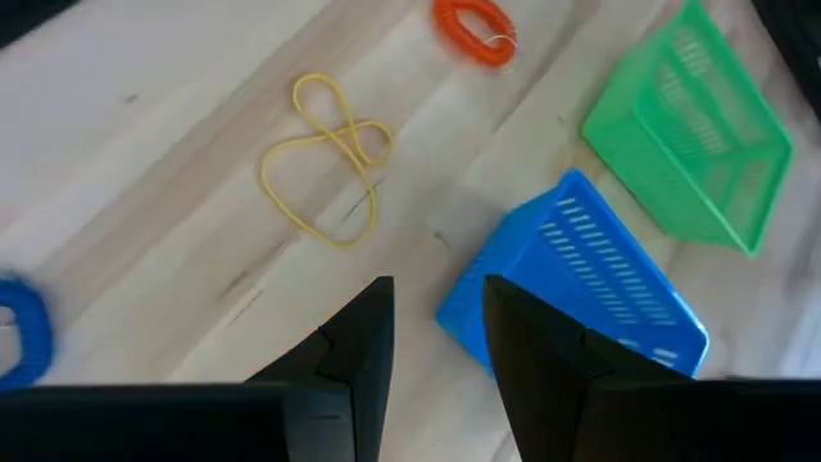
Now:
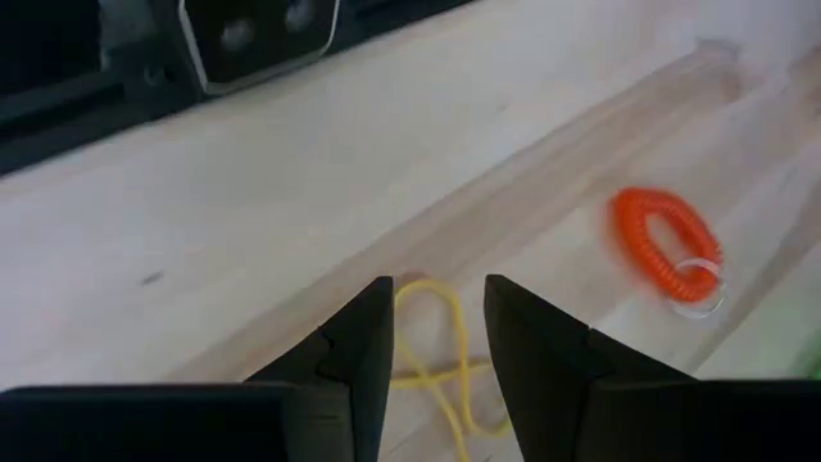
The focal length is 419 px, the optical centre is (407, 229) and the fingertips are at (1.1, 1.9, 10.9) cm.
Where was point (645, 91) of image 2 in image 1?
out of view
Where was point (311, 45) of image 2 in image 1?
out of view
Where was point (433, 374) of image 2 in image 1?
[333, 131]
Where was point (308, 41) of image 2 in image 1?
out of view
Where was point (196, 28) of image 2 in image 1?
out of view
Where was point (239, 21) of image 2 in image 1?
out of view
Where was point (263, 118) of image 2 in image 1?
out of view
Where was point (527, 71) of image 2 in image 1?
out of view
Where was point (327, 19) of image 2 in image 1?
out of view
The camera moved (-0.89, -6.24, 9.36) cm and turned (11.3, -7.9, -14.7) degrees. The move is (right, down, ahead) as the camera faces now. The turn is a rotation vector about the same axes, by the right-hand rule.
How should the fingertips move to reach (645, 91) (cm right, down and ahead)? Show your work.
In image 1: out of view, so can't triangulate
Depth ~ 20.1 cm
Right of the camera ~ 11.6 cm
Down from the camera ~ -6.7 cm
Offset = (right, down, depth) - fingertips = (11.6, -6.7, 20.1) - (1.1, 1.9, 10.9) = (10.5, -8.6, 9.2) cm
If I closed now, would that point be between the fingertips? no
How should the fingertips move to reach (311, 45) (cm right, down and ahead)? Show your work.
In image 1: out of view, so can't triangulate
Depth ~ 12.8 cm
Right of the camera = (x - centre x) * depth / focal length = (311 - 407) * 12.8 / 419 = -2.9 cm
Down from the camera = (y - centre y) * depth / focal length = (45 - 229) * 12.8 / 419 = -5.6 cm
Offset = (right, down, depth) - fingertips = (-2.9, -5.6, 12.8) - (1.1, 1.9, 10.9) = (-4.0, -7.5, 1.9) cm
If I closed now, would that point be between the fingertips? no
